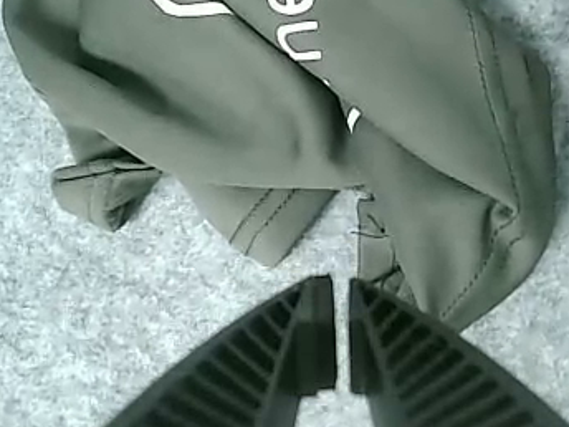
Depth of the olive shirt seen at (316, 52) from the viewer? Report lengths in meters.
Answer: Close to 0.184 m.
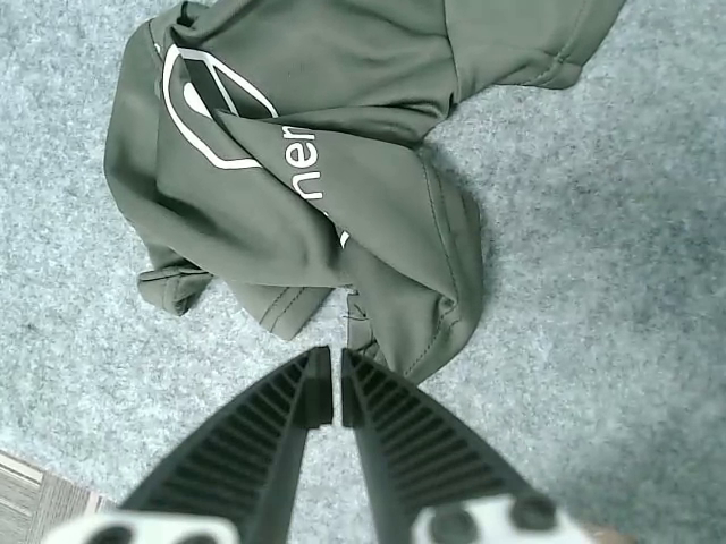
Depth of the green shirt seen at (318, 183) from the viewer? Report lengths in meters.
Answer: Close to 0.187 m.
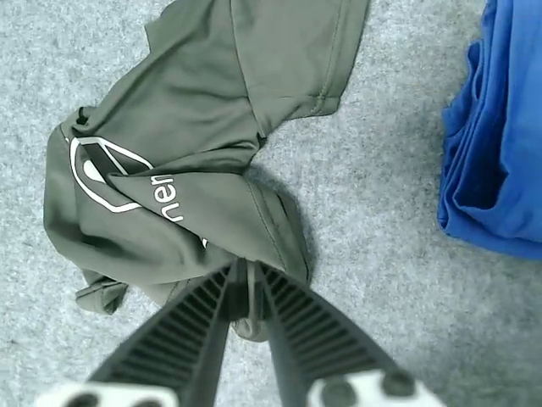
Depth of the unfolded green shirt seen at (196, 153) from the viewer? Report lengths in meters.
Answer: Close to 0.235 m.
